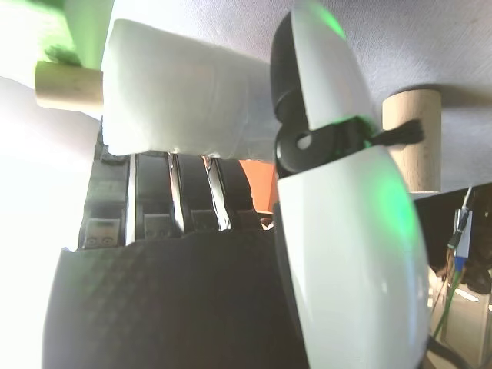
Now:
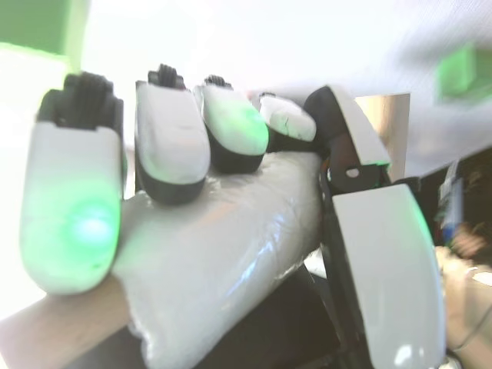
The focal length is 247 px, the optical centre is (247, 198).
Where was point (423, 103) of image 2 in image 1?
[474, 133]
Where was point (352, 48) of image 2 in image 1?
[429, 64]
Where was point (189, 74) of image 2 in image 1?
hidden
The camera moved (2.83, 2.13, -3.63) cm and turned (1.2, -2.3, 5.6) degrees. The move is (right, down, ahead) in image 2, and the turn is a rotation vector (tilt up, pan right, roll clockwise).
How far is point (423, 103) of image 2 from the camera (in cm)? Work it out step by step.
Same point in image 1: (474, 133)
Lens distortion: too large to triangulate
Depth ≈ 23.8 cm
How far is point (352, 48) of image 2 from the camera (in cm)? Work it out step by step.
Same point in image 1: (429, 64)
Lens distortion: too large to triangulate
Depth ≈ 16.9 cm
